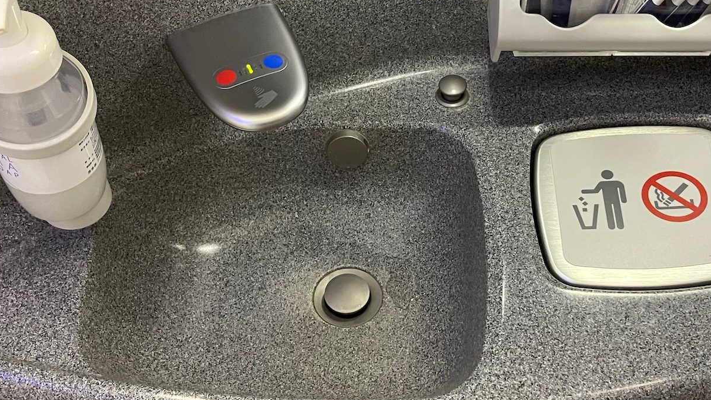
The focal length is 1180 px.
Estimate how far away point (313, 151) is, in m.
0.950
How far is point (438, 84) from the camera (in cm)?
94.3
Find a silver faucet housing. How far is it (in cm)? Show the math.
Location: (244, 66)
Edge pixels: (185, 27), (302, 107)
Size in pixels = √((302 - 185)² + (107 - 27)²) = 142 px
Real size ≈ 10.3 cm
Distance = focal length × real size / size in pixels = 1180 × 10.3 / 142 = 85.6 cm
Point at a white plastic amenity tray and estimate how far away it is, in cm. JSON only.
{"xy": [646, 24], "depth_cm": 83.5}
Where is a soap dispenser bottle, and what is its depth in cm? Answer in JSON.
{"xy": [31, 105], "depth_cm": 72.2}
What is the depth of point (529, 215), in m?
0.839
